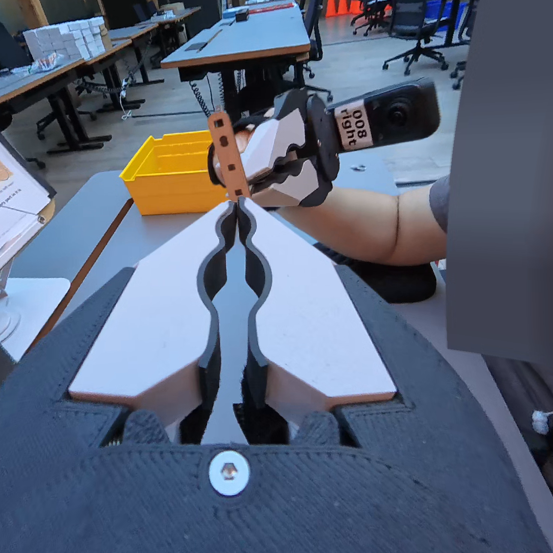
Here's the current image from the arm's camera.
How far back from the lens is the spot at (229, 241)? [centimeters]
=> approx. 12.7 cm
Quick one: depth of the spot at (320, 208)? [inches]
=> approx. 16.9 in
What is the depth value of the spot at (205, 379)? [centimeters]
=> approx. 7.4 cm
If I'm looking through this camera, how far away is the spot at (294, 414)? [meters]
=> approx. 0.075 m
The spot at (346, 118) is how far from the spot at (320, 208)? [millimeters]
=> approx. 147 mm
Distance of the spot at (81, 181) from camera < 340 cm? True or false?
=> true
